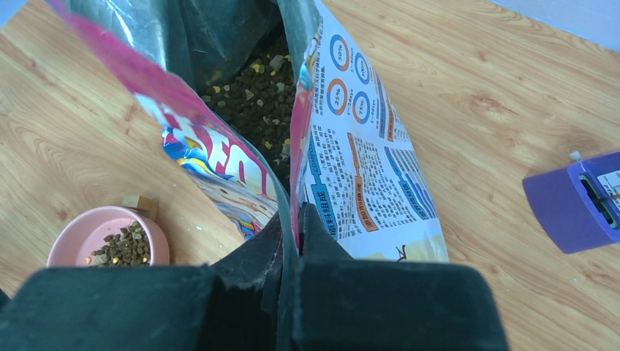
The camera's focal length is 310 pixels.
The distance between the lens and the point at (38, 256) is 415 mm.
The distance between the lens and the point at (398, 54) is 441 mm.
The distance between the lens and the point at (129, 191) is 427 mm.
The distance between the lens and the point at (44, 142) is 464 mm.
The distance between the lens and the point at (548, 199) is 339 mm.
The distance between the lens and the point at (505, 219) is 366 mm.
